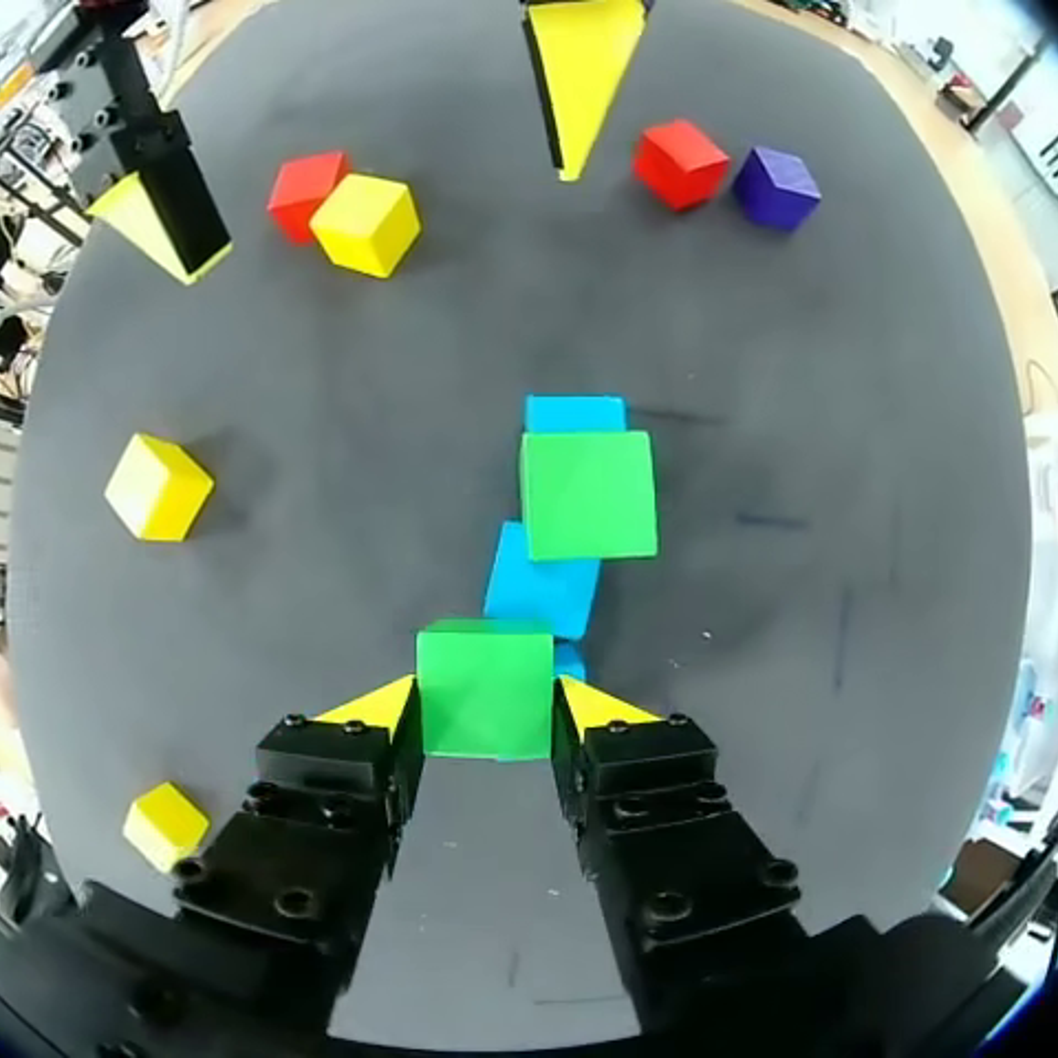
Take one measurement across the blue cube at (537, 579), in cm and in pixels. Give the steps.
Physical size ~ 3.1 cm
Opposite edges: (493, 566), (594, 596)
Size in pixels = sqrt((594 - 493)**2 + (596 - 566)**2) = 105 px
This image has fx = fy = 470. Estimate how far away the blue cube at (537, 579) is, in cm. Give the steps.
Distance = focal length * physical size / size in pixels = 470 * 3.1 / 105 = 13.9 cm
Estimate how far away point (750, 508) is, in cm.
16.3
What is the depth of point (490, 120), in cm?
18.1
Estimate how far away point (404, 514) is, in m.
0.165
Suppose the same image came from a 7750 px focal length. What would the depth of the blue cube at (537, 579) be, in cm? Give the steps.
Distance = focal length * physical size / size in pixels = 7750 * 3.1 / 105 = 228.8 cm
